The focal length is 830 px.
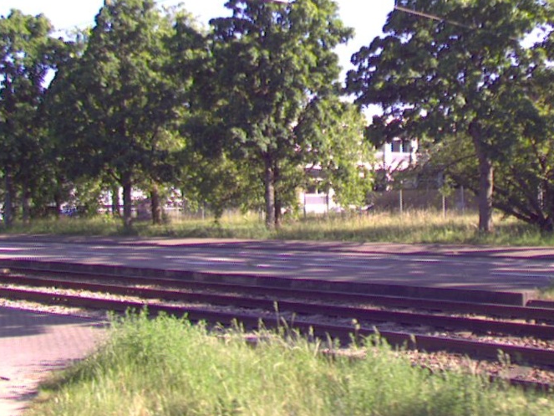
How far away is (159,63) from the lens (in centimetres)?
4610

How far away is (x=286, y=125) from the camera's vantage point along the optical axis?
128ft

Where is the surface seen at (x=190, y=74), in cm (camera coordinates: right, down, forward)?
(-407, -625, 4043)

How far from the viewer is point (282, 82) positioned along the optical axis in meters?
36.0

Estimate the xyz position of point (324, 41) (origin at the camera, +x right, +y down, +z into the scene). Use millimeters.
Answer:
(2192, -7358, 37834)

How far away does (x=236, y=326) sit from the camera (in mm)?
12050

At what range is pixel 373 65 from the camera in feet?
104

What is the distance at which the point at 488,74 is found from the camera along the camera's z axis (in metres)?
29.0

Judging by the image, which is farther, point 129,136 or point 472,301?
point 129,136

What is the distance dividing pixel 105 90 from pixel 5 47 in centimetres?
1124

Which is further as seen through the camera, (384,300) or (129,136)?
(129,136)

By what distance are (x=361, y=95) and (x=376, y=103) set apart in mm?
603

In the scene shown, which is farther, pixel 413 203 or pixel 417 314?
pixel 413 203

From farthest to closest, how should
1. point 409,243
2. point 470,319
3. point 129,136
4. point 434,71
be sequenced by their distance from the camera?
1. point 129,136
2. point 409,243
3. point 434,71
4. point 470,319

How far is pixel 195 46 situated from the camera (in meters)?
38.4

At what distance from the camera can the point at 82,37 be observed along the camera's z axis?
176 ft

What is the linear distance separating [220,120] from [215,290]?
28.1 meters

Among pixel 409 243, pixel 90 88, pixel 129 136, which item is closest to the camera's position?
pixel 409 243

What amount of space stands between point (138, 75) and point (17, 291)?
30.1 meters

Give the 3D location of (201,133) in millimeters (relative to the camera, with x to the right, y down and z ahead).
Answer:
(-3615, -3519, 40780)

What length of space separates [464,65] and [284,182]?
53.0ft

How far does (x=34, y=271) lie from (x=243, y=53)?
56.0ft

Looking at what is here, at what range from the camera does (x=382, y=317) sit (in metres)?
12.1
